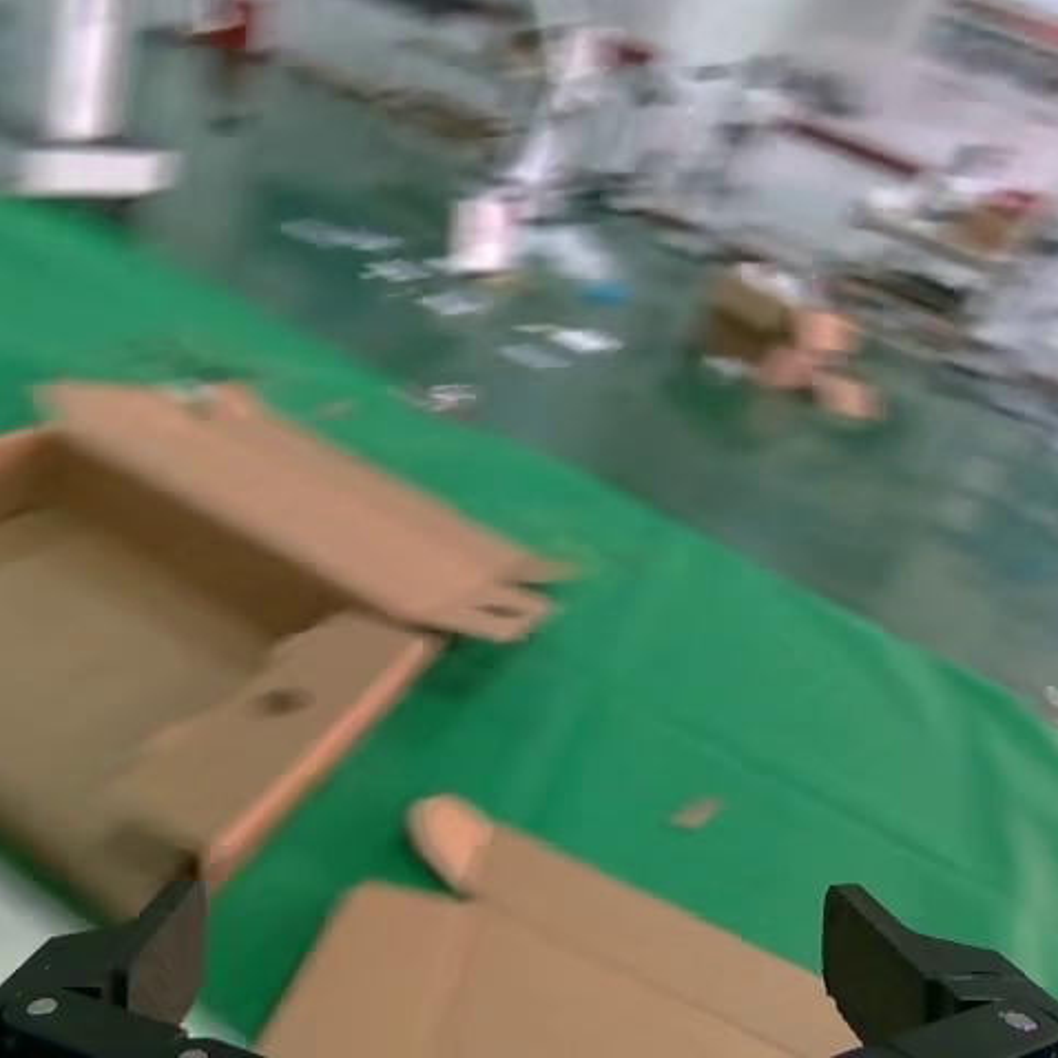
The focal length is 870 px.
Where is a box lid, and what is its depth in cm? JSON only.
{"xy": [304, 505], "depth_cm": 55.8}
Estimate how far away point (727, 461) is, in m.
3.239
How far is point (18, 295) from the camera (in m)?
0.725
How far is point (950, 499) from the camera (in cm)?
363.0
